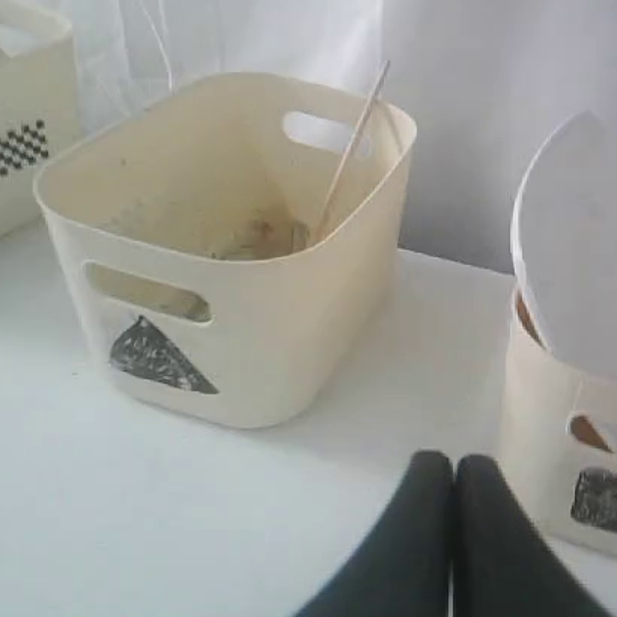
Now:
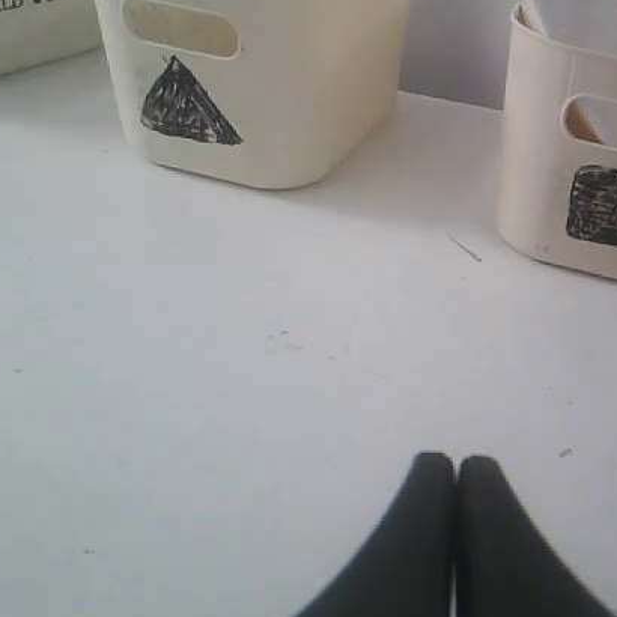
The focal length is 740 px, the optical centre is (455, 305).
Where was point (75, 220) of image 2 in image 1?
[36, 490]
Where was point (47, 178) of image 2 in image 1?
[7, 420]
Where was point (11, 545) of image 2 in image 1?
out of view
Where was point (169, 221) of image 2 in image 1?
[138, 485]
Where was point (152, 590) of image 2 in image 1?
out of view
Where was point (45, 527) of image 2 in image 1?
out of view
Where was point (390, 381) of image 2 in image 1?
out of view
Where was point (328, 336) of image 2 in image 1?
out of view
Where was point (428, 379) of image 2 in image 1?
out of view
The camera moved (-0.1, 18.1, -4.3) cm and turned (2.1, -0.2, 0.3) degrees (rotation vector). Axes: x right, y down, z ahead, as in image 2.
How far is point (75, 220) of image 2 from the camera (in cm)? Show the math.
Match in image 1: (36, 490)
Lens distortion: small
With the camera's turn undone = (36, 490) rotated by (-2.1, 0.2, -0.3) degrees = (36, 521)
Disparity in y = 521 - 220 = 301 px
Pixels from centre = 521 - 305 = 216 px
Depth = (focal length * move down - pixels from centre * move ahead) / disparity = (740 * 18.1 - 216 * (-4.3)) / 301 = (13394 - (-928.8)) / 301 = 14322.8 / 301 = 47.6 cm
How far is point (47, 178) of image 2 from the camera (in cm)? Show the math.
Match in image 1: (7, 420)
Lens distortion: small
With the camera's turn undone = (7, 420) rotated by (-2.1, 0.2, -0.3) degrees = (8, 450)
Disparity in y = 450 - 178 = 272 px
Pixels from centre = 450 - 305 = 145 px
Depth = (focal length * move down - pixels from centre * move ahead) / disparity = (740 * 18.1 - 145 * (-4.3)) / 272 = (13394 - (-623.5)) / 272 = 14017.5 / 272 = 51.5 cm
